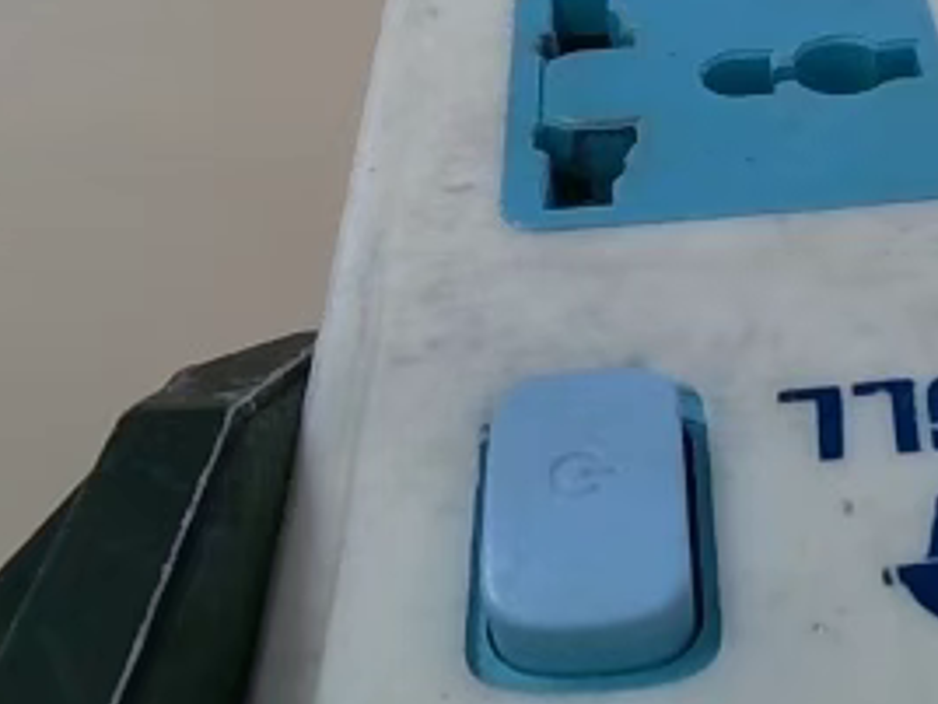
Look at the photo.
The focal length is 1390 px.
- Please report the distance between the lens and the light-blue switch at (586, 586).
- Around 6.6 cm.
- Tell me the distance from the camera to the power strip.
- I'd say 6.9 cm.
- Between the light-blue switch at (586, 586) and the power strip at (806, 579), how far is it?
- I get 1.1 cm.
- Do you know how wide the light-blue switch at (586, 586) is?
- Looks like 1.0 cm.
